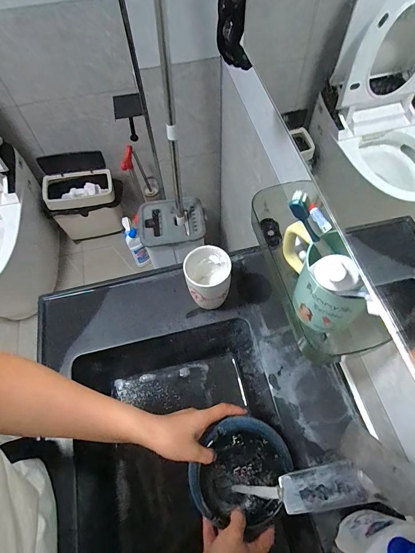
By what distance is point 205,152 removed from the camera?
1.128m

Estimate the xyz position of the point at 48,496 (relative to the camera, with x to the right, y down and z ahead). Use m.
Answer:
(-0.206, 0.285, 0.419)

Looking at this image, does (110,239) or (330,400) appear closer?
(330,400)

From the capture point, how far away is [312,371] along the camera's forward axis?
0.524 m

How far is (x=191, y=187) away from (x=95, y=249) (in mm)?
790

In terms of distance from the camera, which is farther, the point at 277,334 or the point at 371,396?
the point at 277,334

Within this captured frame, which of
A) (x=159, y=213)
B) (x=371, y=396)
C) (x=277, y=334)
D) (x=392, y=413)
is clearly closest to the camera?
(x=392, y=413)

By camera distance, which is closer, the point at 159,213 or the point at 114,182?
the point at 159,213

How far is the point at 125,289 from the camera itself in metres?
0.618

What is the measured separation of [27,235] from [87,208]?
32.4 centimetres

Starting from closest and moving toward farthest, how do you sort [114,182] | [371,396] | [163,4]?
[371,396]
[163,4]
[114,182]

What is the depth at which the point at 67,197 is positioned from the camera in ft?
5.196

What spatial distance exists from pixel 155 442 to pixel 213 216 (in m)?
1.166

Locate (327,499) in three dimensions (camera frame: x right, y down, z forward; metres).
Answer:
(0.125, 0.233, 0.338)

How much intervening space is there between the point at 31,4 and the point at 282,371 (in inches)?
64.84

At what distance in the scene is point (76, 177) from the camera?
5.166 ft

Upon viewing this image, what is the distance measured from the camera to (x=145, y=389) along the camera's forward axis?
640mm

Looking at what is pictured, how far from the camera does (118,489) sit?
54.1cm

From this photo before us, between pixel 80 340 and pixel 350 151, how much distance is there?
146.6 cm

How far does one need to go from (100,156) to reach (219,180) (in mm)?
604

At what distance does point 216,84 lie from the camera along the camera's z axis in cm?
96.9

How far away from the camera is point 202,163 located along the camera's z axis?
46.43 inches

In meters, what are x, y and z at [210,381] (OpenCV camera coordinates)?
(0.006, 0.212, 0.651)
